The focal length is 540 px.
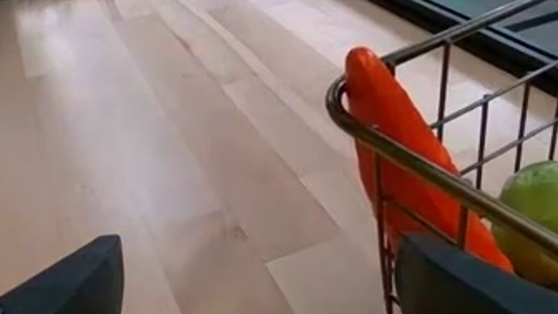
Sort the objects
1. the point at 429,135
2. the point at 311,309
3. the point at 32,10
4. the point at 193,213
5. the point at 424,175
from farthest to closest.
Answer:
the point at 32,10
the point at 193,213
the point at 311,309
the point at 429,135
the point at 424,175

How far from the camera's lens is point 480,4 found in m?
3.068

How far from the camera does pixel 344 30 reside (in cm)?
49.7

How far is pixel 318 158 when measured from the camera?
0.339 meters

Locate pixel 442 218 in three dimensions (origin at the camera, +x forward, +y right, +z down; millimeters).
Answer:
(176, 50, 19)

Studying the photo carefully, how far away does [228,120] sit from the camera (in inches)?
14.91

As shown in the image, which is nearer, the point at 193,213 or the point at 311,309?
the point at 311,309

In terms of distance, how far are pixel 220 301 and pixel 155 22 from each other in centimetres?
36.7

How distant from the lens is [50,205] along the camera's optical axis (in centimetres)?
30.7

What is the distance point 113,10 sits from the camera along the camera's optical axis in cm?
57.2

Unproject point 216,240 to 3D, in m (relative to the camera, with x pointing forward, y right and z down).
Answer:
(0.281, -0.033, 0.044)

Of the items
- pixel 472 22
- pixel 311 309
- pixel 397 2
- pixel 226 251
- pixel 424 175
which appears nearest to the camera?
pixel 424 175

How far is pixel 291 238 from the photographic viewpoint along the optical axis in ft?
0.925

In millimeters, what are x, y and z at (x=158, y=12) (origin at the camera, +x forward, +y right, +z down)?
(559, -128, -152)

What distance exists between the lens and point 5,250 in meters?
0.276

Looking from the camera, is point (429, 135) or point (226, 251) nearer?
point (429, 135)

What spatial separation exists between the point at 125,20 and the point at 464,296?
1.714 feet

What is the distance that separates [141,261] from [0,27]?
1.352 ft

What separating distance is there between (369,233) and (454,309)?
0.646 ft

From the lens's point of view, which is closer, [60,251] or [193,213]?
[60,251]

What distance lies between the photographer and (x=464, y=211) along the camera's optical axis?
16.3 cm

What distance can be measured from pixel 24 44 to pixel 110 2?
12.1 cm

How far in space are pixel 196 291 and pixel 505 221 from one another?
168 millimetres
